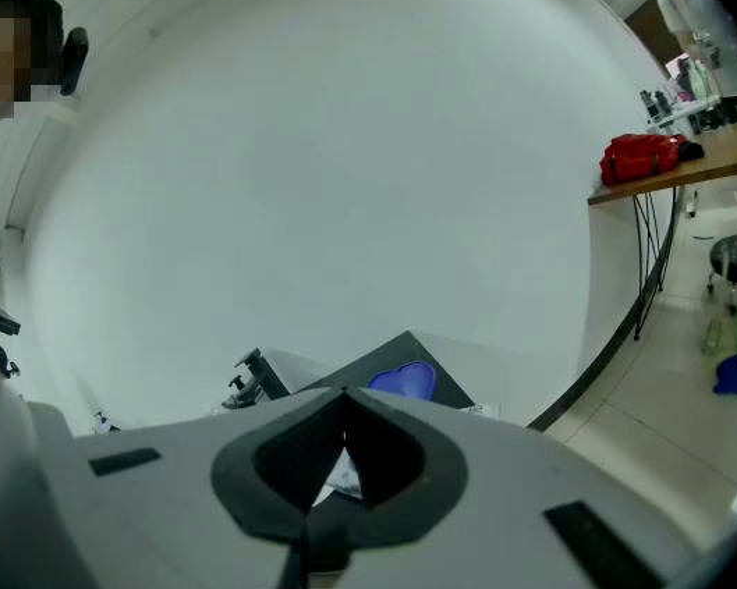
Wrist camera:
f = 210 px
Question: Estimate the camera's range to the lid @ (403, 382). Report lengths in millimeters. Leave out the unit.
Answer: 294

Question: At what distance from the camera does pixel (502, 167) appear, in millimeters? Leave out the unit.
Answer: 563

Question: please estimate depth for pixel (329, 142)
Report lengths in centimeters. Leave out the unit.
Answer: 51.7

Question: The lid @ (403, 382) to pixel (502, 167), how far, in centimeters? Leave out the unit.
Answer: 70.7

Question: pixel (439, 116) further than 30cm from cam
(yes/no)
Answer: Yes.

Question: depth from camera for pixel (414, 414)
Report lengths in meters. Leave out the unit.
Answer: 0.081

